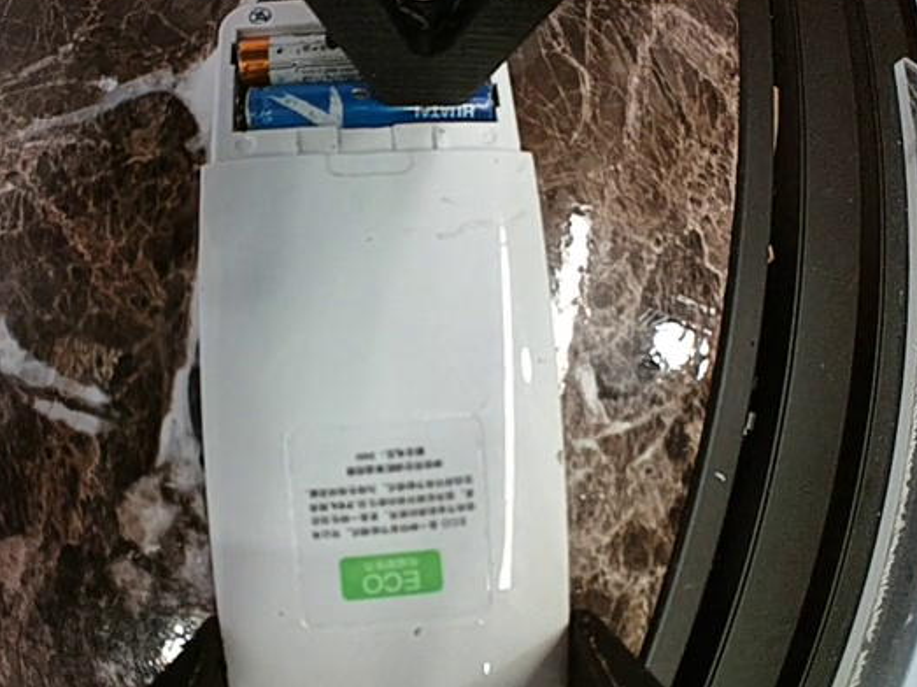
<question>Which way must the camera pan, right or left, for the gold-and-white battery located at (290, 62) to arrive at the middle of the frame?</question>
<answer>Left.</answer>
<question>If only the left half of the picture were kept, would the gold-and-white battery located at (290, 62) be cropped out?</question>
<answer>No.</answer>
